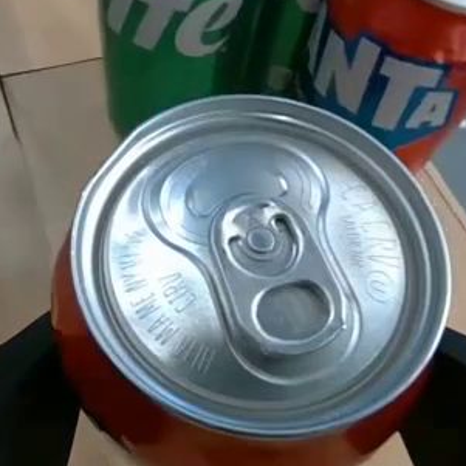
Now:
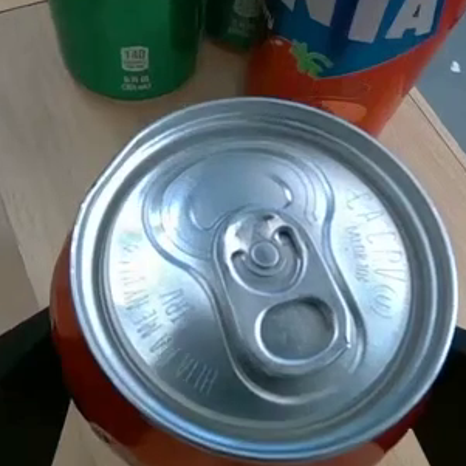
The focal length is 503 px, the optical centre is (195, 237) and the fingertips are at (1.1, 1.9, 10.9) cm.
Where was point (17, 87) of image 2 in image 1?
[68, 137]
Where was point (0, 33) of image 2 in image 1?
[55, 85]
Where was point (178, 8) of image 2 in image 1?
[221, 83]
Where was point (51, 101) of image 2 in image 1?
[97, 150]
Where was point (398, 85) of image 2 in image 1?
[414, 163]
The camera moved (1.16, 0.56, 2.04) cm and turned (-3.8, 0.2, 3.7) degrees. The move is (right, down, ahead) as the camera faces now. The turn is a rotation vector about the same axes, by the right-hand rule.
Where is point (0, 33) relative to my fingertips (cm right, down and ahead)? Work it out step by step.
Same point in image 1: (55, 85)
Lens distortion: small
Without the rotation = (55, 85) rotated by (3.8, -0.2, -3.7) degrees = (39, 57)
Shift in x = 39 - 0 = 39 px
Pixels from centre = 39 - 195 = -156 px
Depth = (focal length × move right - pixels from centre × move ahead) / shift = (503 × 1.16 - (-156) × 2.04) / 39 = (583.48 - (-318.24)) / 39 = 901.72 / 39 = 23.1 cm
Right of the camera = (x - centre x) × depth / focal length = (0 - 195) × 23.1 / 503 = -9.0 cm
Down from the camera = (y - centre y) × depth / focal length = (33 - 237) × 23.1 / 503 = -9.4 cm
Offset = (right, down, depth) - fingertips = (-9.0, -9.4, 23.1) - (1.1, 1.9, 10.9) = (-10.1, -11.3, 12.2) cm
Would the fingertips close on that exact spot? no
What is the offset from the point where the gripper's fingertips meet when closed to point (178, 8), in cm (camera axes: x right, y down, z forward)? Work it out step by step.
Same point in image 1: (221, 83)
Lens distortion: small
Without the rotation = (221, 83) rotated by (3.8, -0.2, -3.7) degrees = (209, 44)
Shift in y = 44 - 8 = 36 px
Pixels from centre = 44 - 237 = -193 px
Depth = (focal length × move down - pixels from centre × move ahead) / shift = (503 × 0.56 - (-193) × 2.04) / 36 = (281.68 - (-393.72)) / 36 = 675.4 / 36 = 18.8 cm
Right of the camera = (x - centre x) × depth / focal length = (178 - 195) × 18.8 / 503 = -0.6 cm
Down from the camera = (y - centre y) × depth / focal length = (8 - 237) × 18.8 / 503 = -8.6 cm
Offset = (right, down, depth) - fingertips = (-0.6, -8.6, 18.8) - (1.1, 1.9, 10.9) = (-1.7, -10.5, 7.9) cm
Would the fingertips close on that exact spot? no
